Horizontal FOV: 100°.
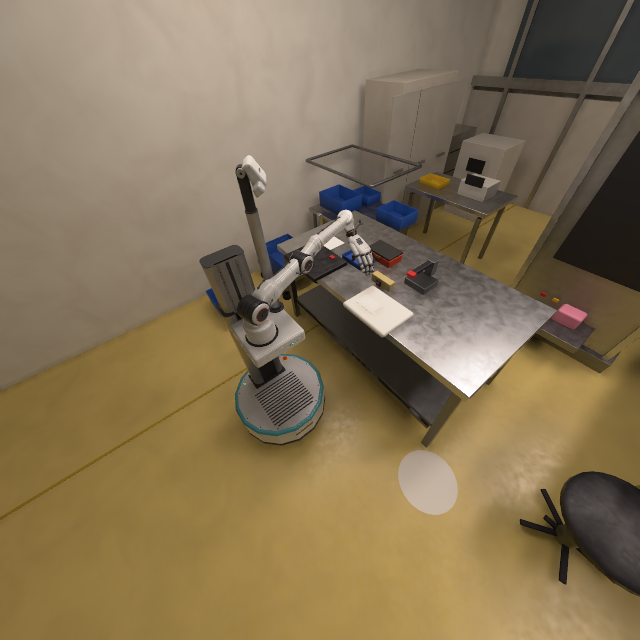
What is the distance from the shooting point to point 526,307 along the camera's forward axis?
154.6cm

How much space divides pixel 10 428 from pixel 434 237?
4.651 meters

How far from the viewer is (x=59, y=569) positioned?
1.527m

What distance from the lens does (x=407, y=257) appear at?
1940 mm

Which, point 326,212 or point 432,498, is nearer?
point 432,498

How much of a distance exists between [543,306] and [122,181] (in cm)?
301.7

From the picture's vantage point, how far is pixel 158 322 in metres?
2.814

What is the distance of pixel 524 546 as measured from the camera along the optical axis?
146.9 cm

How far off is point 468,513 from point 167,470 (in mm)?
1942

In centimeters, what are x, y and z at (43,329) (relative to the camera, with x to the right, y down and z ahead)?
(-236.9, 8.1, 229.9)

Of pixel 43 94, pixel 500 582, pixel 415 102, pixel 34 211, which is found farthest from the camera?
pixel 415 102

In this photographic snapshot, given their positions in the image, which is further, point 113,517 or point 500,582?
point 113,517

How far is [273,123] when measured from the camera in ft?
8.116

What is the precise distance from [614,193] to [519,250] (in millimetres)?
1773

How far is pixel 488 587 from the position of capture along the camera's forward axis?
4.504 feet

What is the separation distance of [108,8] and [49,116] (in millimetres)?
724

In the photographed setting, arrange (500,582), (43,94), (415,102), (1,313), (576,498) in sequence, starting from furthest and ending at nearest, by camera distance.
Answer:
1. (415,102)
2. (1,313)
3. (43,94)
4. (500,582)
5. (576,498)

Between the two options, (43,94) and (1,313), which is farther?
(1,313)

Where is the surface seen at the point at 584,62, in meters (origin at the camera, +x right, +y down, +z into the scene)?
(2.813, -2.739, 2.853)

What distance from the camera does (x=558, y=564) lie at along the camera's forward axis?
141.3 centimetres

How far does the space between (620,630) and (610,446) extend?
0.954 m

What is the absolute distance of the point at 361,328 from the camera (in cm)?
226.6

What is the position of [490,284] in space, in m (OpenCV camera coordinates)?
(1.077, -0.224, 1.695)
